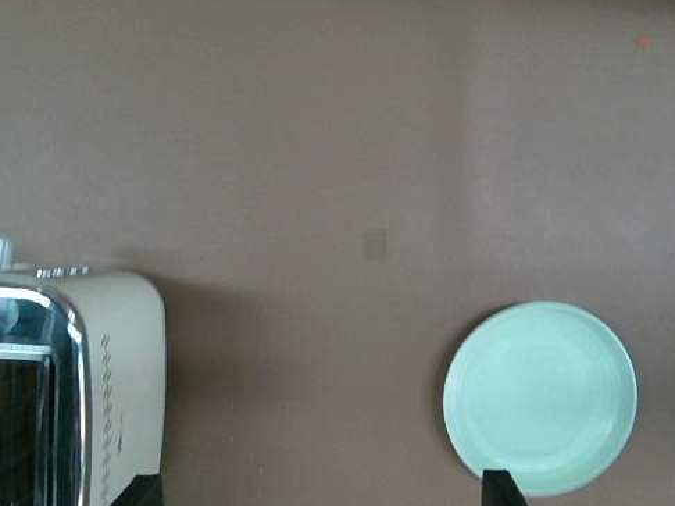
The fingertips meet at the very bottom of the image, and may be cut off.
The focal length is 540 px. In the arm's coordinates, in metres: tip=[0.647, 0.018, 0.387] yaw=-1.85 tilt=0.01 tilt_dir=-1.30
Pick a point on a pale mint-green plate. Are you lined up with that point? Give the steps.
Pale mint-green plate: pixel (539, 401)
Spot straight below the gripper: (346, 310)
Error right in the picture ≈ 0.198 m
Error up in the picture ≈ -0.098 m
Picture right, in the arm's axes = (cos(yaw), sin(yaw)) = (cos(-1.85), sin(-1.85)) = (-0.276, -0.961)
Picture up, in the arm's axes = (-sin(yaw), cos(yaw)) = (0.961, -0.276)
Move = error right × picture right + error up × picture up = 0.198 × (-0.276, -0.961) + (-0.098) × (0.961, -0.276) = (-0.149, -0.163) m
New position = tip + move = (0.647, 0.018) + (-0.149, -0.163) = (0.498, -0.145) m
Distance to move = √((-0.149)² + (-0.163)²) = 0.221 m
Lined up (within 0.02 m)? 0.221 ≥ 0.02, so no
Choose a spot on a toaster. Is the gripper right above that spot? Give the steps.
Toaster: pixel (47, 352)
Spot straight below the gripper: (346, 310)
Error right in the picture ≈ -0.205 m
Error up in the picture ≈ 0.000 m
Picture right, in the arm's axes = (cos(yaw), sin(yaw)) = (cos(-1.85), sin(-1.85)) = (-0.276, -0.961)
Picture up, in the arm's axes = (-sin(yaw), cos(yaw)) = (0.961, -0.276)
Move = error right × picture right + error up × picture up = -0.205 × (-0.276, -0.961) + 0.000 × (0.961, -0.276) = (0.057, 0.197) m
New position = tip + move = (0.647, 0.018) + (0.057, 0.197) = (0.704, 0.215) m
Distance to move = √(0.057² + 0.197²) = 0.205 m
Lined up (within 0.02 m)? 0.205 ≥ 0.02, so no
